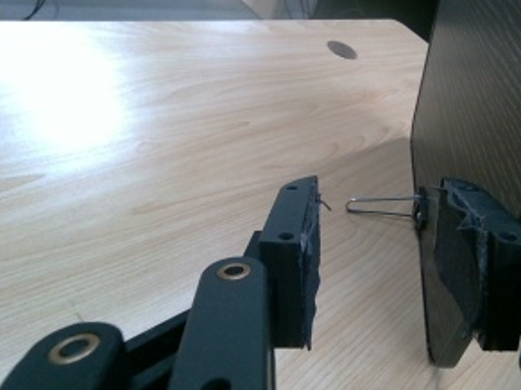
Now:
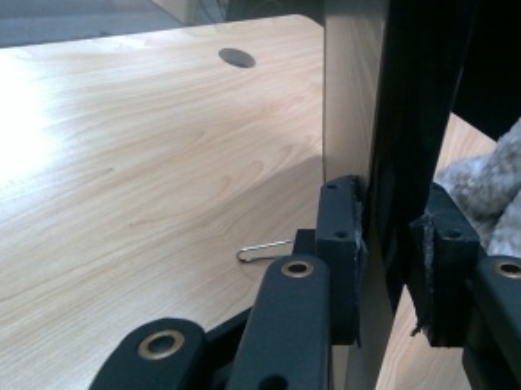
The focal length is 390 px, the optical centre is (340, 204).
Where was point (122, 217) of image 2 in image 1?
[257, 160]
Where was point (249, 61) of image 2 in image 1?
[352, 54]
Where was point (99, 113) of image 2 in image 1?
[237, 79]
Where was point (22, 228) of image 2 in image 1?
[187, 154]
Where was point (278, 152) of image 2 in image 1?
[376, 132]
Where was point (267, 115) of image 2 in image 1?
[367, 100]
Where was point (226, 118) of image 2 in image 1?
[334, 98]
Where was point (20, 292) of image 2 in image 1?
[189, 199]
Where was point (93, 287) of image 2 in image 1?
[238, 206]
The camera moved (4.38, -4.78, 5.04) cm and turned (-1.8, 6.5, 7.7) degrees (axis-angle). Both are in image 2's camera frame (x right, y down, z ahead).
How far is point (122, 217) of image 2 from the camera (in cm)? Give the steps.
In image 1: (257, 160)
Lens distortion: small
Without the rotation = (257, 160) rotated by (1.8, -6.5, -7.7) degrees = (203, 161)
Disparity in x = 203 - 122 = 81 px
Pixels from centre = 203 - 340 = -137 px
Depth = (focal length × move right - pixels from centre × move ahead) / disparity = (390 × 4.38 - (-137) × 5.04) / 81 = (1708.2 - (-690.48)) / 81 = 2398.68 / 81 = 29.6 cm
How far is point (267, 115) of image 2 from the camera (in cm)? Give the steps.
In image 1: (367, 100)
Lens distortion: small
Without the rotation = (367, 100) rotated by (1.8, -6.5, -7.7) degrees = (308, 87)
Disparity in x = 308 - 267 = 41 px
Pixels from centre = 308 - 340 = -32 px
Depth = (focal length × move right - pixels from centre × move ahead) / disparity = (390 × 4.38 - (-32) × 5.04) / 41 = (1708.2 - (-161.28)) / 41 = 1869.48 / 41 = 45.6 cm
